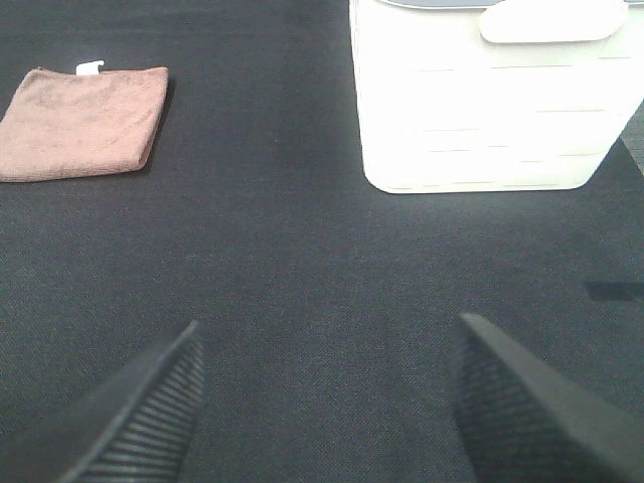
### Estimate the extra distance from the camera to the point at (x=70, y=27) compared with the point at (x=21, y=286).
Options: 9.8 centimeters | 15.8 centimeters | 6.1 centimeters | 25.3 centimeters
25.3 centimeters

### Estimate the extra distance from the camera to the point at (x=195, y=74) compared with the point at (x=628, y=71).
Options: 24.4 centimeters | 215.5 centimeters | 104.2 centimeters | 50.4 centimeters
24.4 centimeters

### Estimate the extra distance from the camera to the point at (x=377, y=170) compared with the point at (x=504, y=382).
Options: 36.4 centimeters | 71.0 centimeters | 18.6 centimeters
36.4 centimeters

### Guess how far the point at (x=465, y=370) is from the lens.
Options: 10.9 centimeters | 68.9 centimeters | 37.3 centimeters | 20.2 centimeters
10.9 centimeters

### What is the direct line distance between the point at (x=377, y=170) and the point at (x=628, y=71)?
Options: 12.4 centimeters | 7.7 centimeters | 4.7 centimeters | 20.1 centimeters
20.1 centimeters

